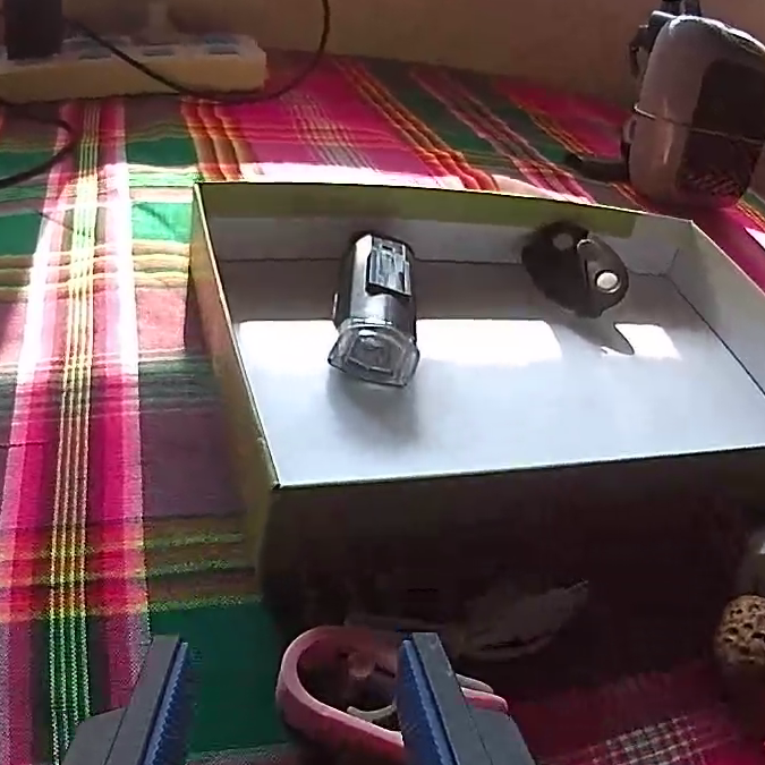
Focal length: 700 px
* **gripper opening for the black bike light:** 2.7 centimeters
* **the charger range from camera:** 35.6 centimeters
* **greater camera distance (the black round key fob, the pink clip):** the black round key fob
